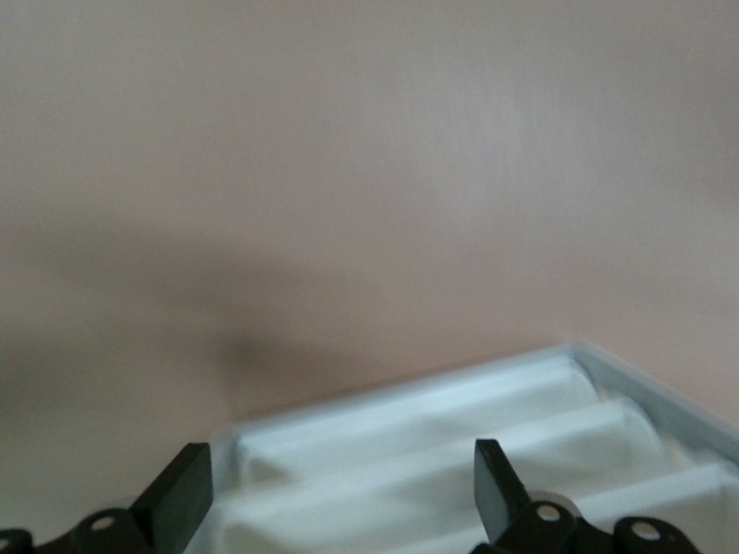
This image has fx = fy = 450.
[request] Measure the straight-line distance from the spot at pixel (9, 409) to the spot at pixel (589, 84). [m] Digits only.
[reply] 0.478
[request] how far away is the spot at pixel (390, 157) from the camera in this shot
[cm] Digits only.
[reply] 30.9
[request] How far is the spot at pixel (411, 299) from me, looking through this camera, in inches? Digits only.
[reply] 13.0
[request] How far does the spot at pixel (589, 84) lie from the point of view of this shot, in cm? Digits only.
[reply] 30.8
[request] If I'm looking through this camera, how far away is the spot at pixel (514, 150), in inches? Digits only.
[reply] 12.3
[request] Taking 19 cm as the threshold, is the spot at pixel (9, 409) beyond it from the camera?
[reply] yes
